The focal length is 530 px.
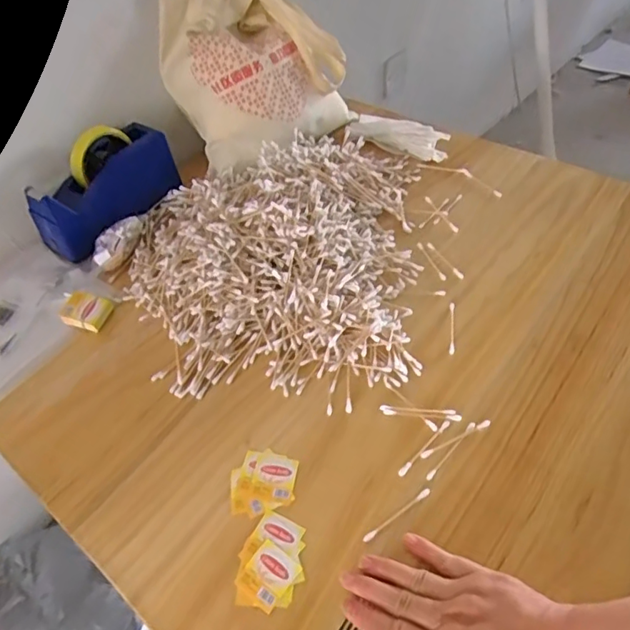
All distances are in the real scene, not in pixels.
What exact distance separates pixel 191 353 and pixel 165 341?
0.138ft

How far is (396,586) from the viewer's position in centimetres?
40.5

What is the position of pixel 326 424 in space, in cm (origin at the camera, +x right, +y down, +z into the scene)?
(1.2, 10.8, 52.4)

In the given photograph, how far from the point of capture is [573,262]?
0.651 meters

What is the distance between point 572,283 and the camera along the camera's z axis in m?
0.631

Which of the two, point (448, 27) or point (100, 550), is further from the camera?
point (448, 27)

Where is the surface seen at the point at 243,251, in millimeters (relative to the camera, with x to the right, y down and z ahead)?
(-86, -77, 642)

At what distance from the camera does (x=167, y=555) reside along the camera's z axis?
1.495 feet

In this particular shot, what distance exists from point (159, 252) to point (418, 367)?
36.3 cm

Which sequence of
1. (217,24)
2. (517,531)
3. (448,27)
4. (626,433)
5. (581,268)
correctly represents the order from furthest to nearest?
(448,27) → (217,24) → (581,268) → (626,433) → (517,531)

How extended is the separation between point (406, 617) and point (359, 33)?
5.321 feet

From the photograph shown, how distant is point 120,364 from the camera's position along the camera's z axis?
1.951ft

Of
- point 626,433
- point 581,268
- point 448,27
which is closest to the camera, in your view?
point 626,433

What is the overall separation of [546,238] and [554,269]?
0.051 m

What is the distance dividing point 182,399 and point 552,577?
371 mm

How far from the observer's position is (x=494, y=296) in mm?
624

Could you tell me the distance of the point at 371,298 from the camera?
23.25 inches

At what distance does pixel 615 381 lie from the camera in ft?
1.731

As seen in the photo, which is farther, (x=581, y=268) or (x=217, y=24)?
(x=217, y=24)

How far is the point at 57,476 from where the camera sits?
0.508 meters

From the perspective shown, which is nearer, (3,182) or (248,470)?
(248,470)

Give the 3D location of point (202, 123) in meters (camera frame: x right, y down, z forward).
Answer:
(-0.166, -0.282, 0.782)

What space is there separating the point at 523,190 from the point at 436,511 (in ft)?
1.568
